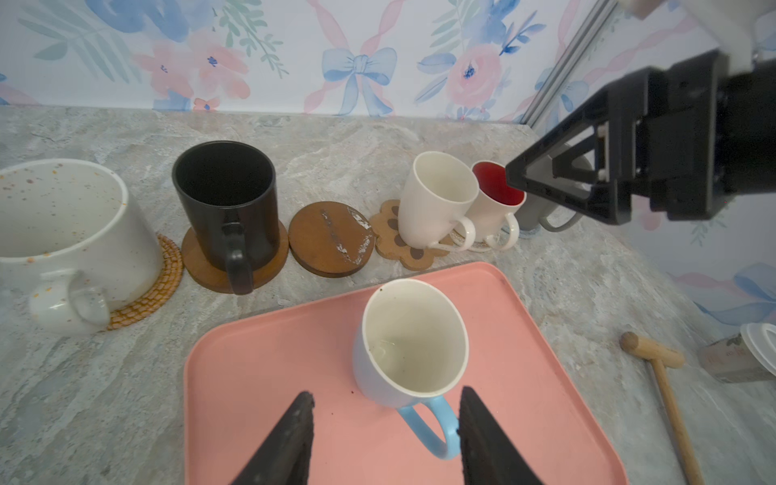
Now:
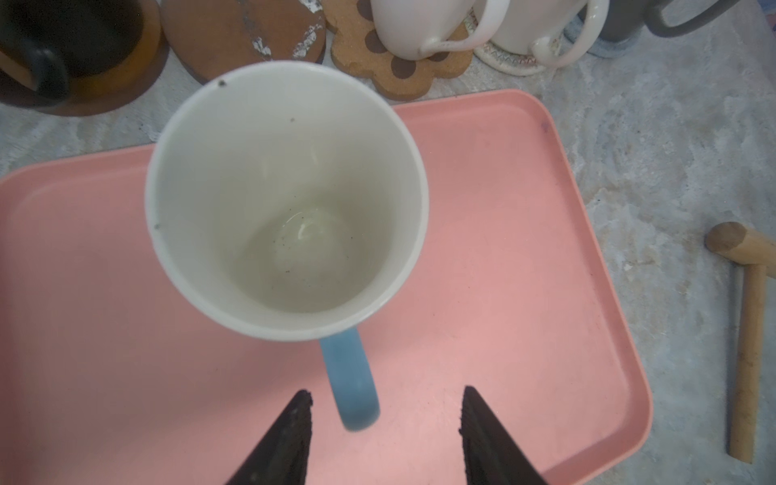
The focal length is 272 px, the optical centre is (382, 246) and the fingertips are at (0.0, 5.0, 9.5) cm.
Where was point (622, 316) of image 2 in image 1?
[585, 403]
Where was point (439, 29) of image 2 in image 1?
[437, 238]
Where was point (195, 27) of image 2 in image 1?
[306, 240]
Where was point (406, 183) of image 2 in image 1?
[455, 325]
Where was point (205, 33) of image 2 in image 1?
[311, 243]
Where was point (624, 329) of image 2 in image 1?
[588, 413]
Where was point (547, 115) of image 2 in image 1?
[502, 275]
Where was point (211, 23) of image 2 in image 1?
[314, 238]
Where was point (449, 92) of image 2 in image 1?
[443, 264]
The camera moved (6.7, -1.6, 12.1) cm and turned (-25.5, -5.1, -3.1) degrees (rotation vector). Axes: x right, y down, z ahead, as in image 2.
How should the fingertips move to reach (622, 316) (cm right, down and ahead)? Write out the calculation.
In image 1: (585, 403)
Lens distortion: small, but non-square pixels can throw off triangulation
Depth by eye: about 20.7 cm
Right of the camera: about 18.3 cm
Down from the camera: about 5.0 cm
Offset = (right, down, depth) - fingertips = (18.3, 5.0, 20.7) - (0.0, 5.0, 9.5) = (18.3, 0.0, 11.2) cm
Between the fingers? no
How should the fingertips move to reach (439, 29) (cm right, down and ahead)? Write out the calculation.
In image 1: (437, 238)
Lens distortion: small, but non-square pixels can throw off triangulation
Depth by eye: about 18.5 cm
Right of the camera: about 3.9 cm
Down from the camera: about -13.9 cm
Offset = (right, down, depth) - fingertips = (3.9, -13.9, 18.5) - (0.0, 5.0, 9.5) = (3.9, -18.9, 9.0) cm
Between the fingers? no
